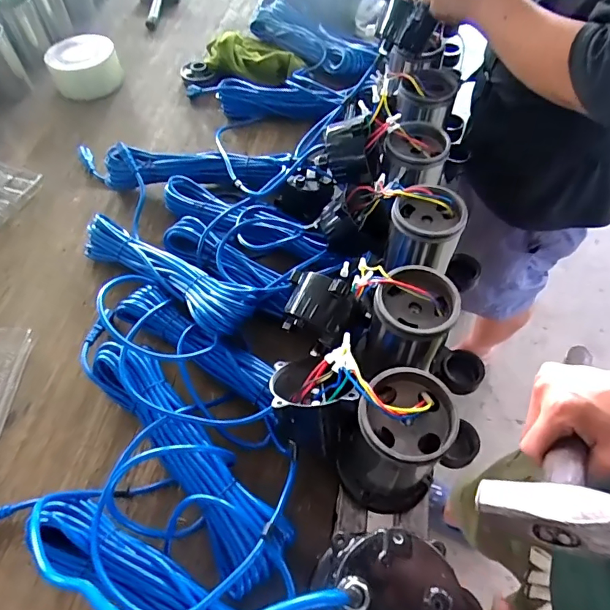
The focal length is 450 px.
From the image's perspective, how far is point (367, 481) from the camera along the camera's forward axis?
521mm

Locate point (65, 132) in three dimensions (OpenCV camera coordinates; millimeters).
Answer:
(-510, -368, 962)

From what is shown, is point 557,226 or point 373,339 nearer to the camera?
point 373,339

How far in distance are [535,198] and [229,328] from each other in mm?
614

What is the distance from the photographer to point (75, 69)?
3.310ft

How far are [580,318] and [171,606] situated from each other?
1.73 metres

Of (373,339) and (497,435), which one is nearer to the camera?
(373,339)

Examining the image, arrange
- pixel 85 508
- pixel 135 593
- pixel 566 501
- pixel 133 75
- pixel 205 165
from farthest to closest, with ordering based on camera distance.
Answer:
pixel 133 75 → pixel 205 165 → pixel 85 508 → pixel 135 593 → pixel 566 501

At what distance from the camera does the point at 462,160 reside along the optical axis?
83.1 cm

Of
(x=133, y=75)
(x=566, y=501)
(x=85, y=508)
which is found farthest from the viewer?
(x=133, y=75)

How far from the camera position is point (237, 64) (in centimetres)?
104.7

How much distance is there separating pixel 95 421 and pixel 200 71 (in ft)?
2.76

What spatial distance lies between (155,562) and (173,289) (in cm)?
35.1

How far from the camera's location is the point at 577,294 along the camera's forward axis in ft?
5.59

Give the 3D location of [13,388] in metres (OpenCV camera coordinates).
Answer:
(-0.408, 0.117, 0.632)

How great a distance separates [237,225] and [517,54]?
467mm

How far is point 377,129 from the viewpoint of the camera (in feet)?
2.07

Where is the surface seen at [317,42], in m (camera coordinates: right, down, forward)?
(0.031, -0.642, 1.104)

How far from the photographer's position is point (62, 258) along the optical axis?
0.78 m

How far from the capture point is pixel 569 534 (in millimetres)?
301

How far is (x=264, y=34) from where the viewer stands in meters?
1.19

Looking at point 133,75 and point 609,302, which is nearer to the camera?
point 133,75

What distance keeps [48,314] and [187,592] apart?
45.7cm
